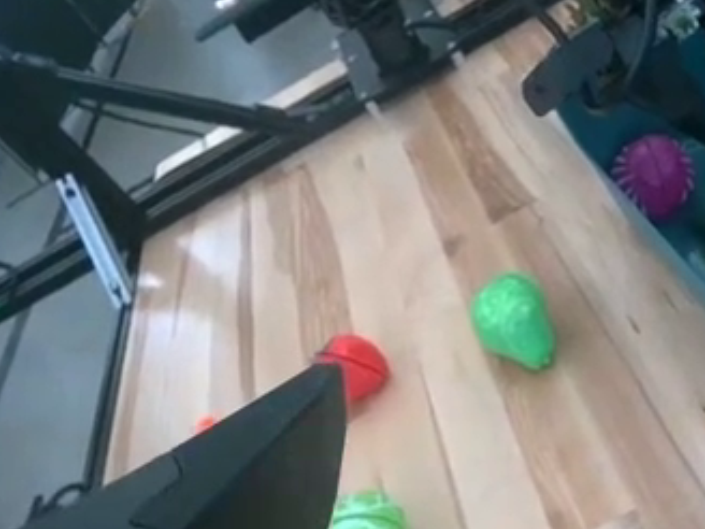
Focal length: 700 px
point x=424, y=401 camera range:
0.452 metres
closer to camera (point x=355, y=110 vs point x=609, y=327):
Point x=609, y=327
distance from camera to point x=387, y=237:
0.596 metres
